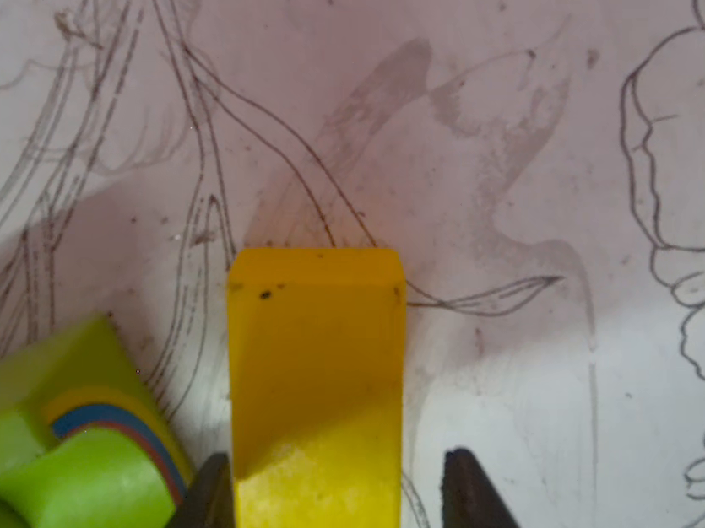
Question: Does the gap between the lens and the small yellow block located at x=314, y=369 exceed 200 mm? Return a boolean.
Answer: false

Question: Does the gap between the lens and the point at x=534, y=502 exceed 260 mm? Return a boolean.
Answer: false

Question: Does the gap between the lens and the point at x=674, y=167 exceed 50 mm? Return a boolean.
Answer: true

